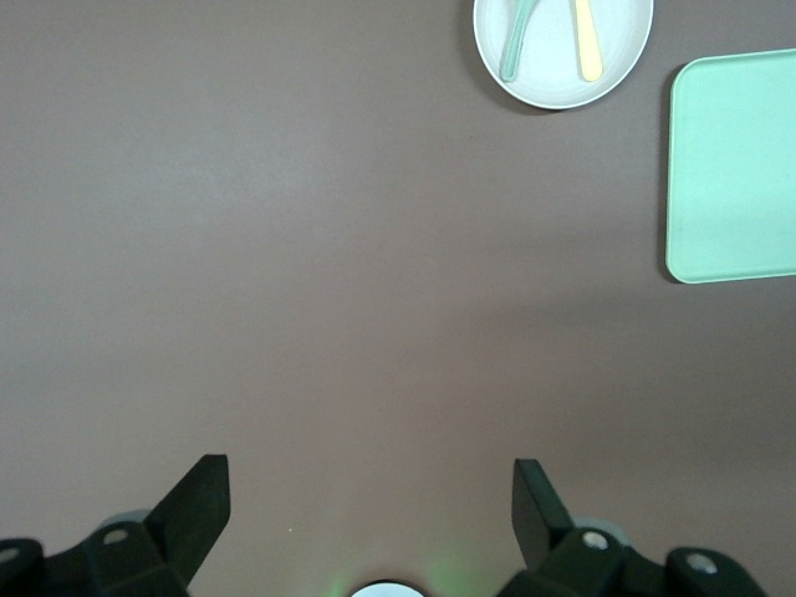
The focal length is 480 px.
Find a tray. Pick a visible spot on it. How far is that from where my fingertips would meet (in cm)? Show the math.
Where the fingertips would meet: at (371, 486), depth ≈ 16.4 cm
Tray: at (734, 163), depth ≈ 58.3 cm
Forward = object depth − fingertip depth = 58.3 − 16.4 = 41.9 cm
Right of the fingertips ≈ 41.6 cm
Down from the fingertips ≈ -23.3 cm
Straight-line distance = √(forward² + right² + down²) = √(41.9² + 41.6² + (-23.3)²) = 63.5 cm
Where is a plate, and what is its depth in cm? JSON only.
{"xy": [547, 64], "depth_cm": 56.1}
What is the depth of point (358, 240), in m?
0.606
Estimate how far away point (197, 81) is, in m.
0.567
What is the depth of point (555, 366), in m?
0.640
